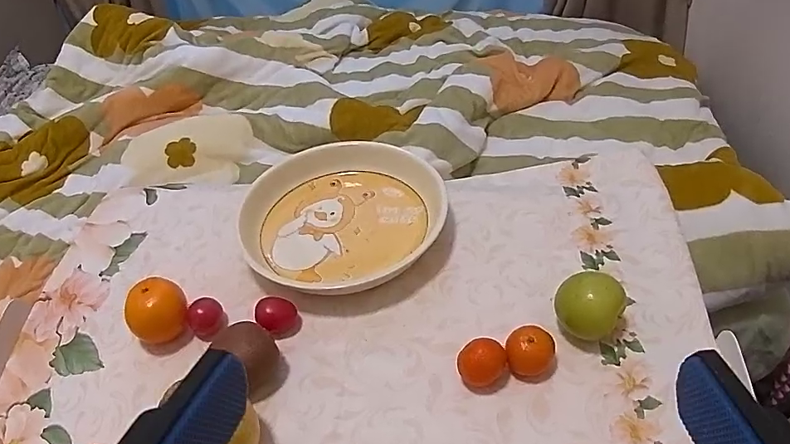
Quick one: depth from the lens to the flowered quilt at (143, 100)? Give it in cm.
~92.8 centimetres
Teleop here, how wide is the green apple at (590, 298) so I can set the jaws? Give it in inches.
~2.1 inches
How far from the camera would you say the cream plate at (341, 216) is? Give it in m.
~0.484 metres
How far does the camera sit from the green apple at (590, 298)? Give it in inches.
~14.2 inches
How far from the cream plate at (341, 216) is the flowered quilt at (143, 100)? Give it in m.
~0.763 metres
